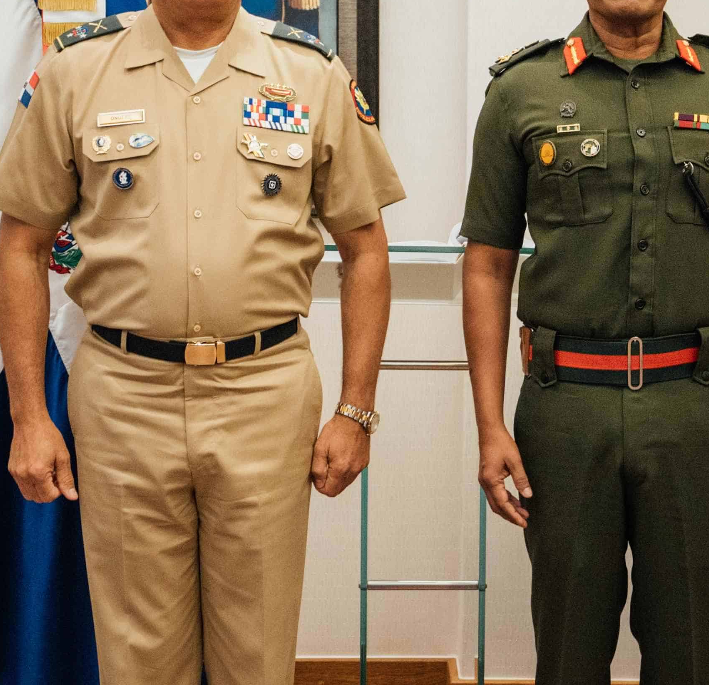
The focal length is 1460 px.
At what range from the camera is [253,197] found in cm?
223

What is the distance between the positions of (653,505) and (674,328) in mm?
268

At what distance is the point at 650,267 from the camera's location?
2.19 metres

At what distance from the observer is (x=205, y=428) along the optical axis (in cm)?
222

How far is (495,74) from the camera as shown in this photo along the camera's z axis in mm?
2343

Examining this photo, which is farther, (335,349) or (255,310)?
(335,349)

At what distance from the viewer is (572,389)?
2.22 meters

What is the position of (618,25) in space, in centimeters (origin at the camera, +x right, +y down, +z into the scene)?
(41, -49, 221)

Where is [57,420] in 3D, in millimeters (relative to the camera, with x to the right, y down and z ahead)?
(-521, 135, 2625)

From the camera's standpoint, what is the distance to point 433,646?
3.57 meters

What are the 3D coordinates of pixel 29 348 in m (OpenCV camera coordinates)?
(-0.50, 0.01, 2.32)

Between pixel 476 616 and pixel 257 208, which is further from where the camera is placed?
pixel 476 616

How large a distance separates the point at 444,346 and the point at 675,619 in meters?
1.33

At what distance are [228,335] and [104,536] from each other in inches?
14.3

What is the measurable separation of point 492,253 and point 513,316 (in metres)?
1.26

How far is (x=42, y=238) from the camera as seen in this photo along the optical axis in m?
2.33

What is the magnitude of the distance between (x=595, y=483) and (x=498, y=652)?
1336mm

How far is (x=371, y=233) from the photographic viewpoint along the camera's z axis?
236 centimetres

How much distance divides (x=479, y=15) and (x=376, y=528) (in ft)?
4.02

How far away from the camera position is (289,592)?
92.0 inches

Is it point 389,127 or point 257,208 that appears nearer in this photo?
point 257,208
